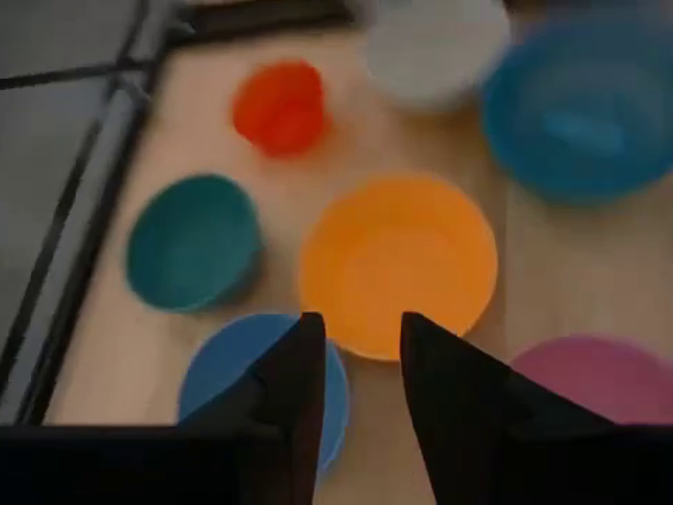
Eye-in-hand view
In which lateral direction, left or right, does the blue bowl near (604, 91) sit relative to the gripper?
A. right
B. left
A. right
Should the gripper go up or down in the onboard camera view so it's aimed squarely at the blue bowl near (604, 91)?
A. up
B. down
A. up
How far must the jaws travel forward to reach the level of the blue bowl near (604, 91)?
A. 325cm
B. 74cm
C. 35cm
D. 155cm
C. 35cm
